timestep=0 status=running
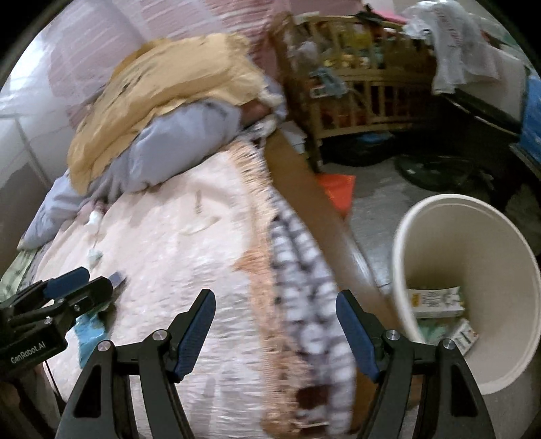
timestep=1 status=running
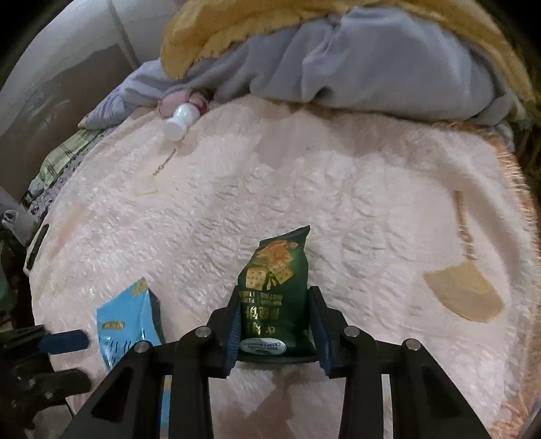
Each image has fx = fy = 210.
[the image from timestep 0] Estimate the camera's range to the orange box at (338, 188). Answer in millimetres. 785 millimeters.
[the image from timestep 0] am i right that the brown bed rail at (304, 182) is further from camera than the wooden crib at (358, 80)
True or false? False.
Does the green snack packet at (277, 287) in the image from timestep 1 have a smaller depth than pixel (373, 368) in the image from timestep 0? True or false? False.
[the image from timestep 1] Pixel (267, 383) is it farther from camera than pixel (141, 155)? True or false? False.
